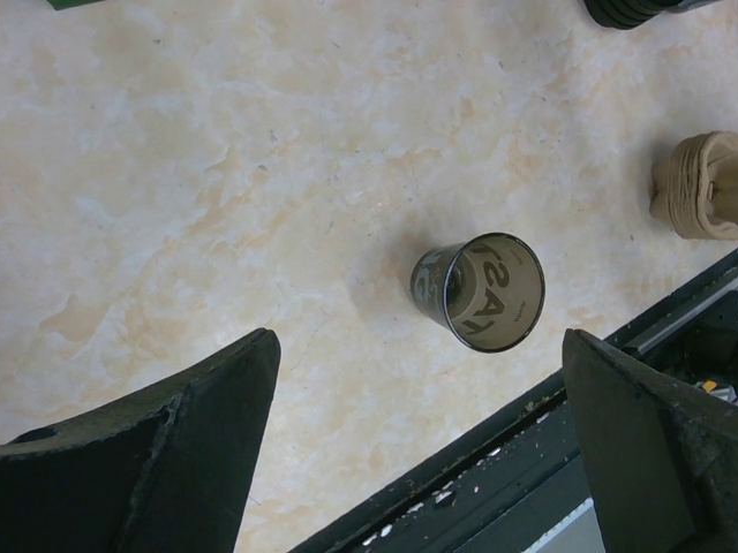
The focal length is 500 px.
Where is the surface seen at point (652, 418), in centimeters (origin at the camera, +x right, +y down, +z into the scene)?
(5.3, 2.7, 8.7)

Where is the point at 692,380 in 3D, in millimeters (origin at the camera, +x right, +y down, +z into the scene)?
(372, 120, 536)

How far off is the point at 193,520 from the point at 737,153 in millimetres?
578

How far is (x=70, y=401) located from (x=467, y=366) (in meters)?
0.32

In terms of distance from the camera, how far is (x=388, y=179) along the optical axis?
42.5 centimetres

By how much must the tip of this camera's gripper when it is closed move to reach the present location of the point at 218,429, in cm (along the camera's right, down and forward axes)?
(-4.7, 1.3, -3.9)

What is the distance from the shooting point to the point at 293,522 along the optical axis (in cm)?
42.0

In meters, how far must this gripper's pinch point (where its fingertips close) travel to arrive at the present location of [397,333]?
0.29

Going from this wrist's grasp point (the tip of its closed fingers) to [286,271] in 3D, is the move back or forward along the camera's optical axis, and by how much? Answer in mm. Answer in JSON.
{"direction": "forward", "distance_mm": 256}

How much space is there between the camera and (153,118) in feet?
1.20

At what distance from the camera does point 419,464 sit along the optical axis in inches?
17.97

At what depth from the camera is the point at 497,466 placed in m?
0.48

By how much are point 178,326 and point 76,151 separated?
136 mm

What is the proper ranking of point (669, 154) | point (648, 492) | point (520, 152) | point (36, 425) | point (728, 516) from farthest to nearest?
1. point (669, 154)
2. point (520, 152)
3. point (36, 425)
4. point (648, 492)
5. point (728, 516)

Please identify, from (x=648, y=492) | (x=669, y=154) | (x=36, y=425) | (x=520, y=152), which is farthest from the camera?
(x=669, y=154)

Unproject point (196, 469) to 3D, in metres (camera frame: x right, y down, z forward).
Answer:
(-0.033, 0.038, 0.100)

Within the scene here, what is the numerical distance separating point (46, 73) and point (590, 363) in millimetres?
381

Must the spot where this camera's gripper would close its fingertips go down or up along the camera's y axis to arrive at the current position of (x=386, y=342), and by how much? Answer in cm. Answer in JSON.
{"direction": "down", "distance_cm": 3.8}

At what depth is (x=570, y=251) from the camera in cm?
49.4

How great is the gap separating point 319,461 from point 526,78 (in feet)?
1.30

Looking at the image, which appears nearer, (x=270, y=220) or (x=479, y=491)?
(x=270, y=220)

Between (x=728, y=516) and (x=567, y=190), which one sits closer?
(x=728, y=516)

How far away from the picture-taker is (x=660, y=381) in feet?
0.31

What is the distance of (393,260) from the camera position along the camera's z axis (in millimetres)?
433

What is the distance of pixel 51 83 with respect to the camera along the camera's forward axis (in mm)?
346

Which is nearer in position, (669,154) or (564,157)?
(564,157)

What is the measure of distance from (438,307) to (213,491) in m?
0.27
